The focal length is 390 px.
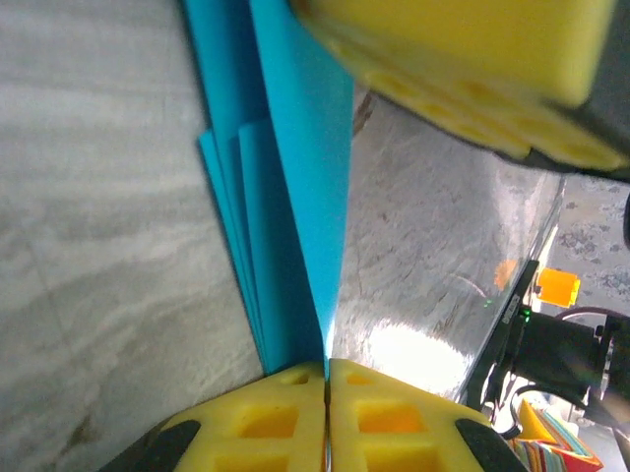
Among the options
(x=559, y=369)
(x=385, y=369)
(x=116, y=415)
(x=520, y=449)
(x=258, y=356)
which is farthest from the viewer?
(x=520, y=449)

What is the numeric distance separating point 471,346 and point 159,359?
9.44 inches

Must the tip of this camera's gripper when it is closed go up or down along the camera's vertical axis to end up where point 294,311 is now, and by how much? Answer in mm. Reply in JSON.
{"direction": "up", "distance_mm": 19}

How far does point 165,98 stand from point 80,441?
50 mm

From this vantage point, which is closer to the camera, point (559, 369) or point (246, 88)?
point (246, 88)

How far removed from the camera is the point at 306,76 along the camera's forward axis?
0.224 ft

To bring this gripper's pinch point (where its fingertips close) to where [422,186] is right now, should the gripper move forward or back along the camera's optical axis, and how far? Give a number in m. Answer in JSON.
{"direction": "forward", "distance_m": 0.042}

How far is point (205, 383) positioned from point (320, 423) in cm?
2.3

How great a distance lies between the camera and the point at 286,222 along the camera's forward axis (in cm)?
7.4

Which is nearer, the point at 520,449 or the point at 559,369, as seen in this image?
the point at 559,369

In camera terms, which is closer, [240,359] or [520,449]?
[240,359]

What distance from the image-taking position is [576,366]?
307 millimetres

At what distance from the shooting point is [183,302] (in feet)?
0.209

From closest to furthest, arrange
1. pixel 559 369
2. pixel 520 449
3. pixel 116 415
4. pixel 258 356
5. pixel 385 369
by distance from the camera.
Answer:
pixel 116 415 < pixel 258 356 < pixel 385 369 < pixel 559 369 < pixel 520 449

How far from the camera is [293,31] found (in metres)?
0.062

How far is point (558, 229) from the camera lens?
59.2 centimetres

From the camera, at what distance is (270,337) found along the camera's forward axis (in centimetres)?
8.1

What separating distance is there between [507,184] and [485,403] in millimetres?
189

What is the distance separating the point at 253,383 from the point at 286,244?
29mm

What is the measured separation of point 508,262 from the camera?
308 millimetres

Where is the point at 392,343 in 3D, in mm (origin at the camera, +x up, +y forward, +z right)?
(-39, 142, 27)

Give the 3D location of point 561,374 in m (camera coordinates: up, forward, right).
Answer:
(-0.112, 0.312, 0.197)

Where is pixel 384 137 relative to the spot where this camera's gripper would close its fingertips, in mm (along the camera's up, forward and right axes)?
(62, 12, 16)

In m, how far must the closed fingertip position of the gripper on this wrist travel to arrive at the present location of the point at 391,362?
0.059

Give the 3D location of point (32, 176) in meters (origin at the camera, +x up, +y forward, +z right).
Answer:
(0.007, 0.043, -0.033)

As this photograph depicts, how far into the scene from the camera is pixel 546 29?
4.3cm
